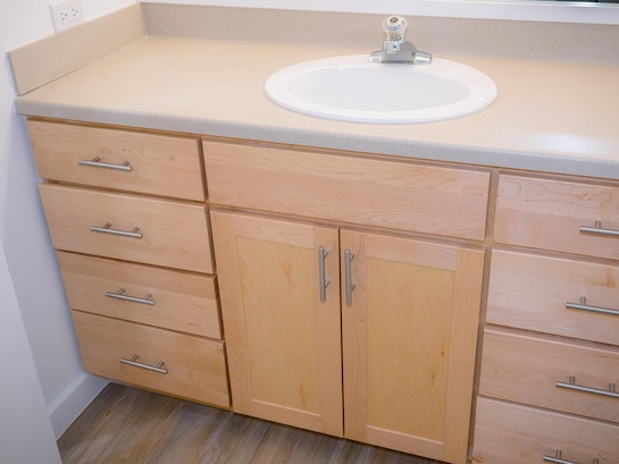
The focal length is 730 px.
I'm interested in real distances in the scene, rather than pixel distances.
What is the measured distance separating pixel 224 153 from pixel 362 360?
544 millimetres

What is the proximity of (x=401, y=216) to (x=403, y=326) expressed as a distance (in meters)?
0.26

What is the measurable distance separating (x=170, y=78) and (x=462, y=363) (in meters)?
0.91

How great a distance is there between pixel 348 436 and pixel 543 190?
2.58 feet

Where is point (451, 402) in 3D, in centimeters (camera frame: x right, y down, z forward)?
(31, 37, 157)

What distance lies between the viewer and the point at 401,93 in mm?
1709

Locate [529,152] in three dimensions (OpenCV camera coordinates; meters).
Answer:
(0.38, -0.14, 1.26)

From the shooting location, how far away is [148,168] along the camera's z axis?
5.15ft

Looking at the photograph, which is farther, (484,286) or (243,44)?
(243,44)

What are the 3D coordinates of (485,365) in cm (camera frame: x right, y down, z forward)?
(36, 28, 150)

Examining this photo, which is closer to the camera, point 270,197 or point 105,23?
point 270,197

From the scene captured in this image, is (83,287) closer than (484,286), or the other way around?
(484,286)

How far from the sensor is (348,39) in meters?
1.83

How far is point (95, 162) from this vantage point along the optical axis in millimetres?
1603

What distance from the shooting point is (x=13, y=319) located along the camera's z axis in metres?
1.51

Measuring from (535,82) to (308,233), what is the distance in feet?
1.95

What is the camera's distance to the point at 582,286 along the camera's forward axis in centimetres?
135

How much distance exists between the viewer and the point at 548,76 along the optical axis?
5.26 feet

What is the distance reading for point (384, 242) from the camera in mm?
1450

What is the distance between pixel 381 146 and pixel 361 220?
0.17 metres

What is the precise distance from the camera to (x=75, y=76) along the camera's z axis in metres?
1.74
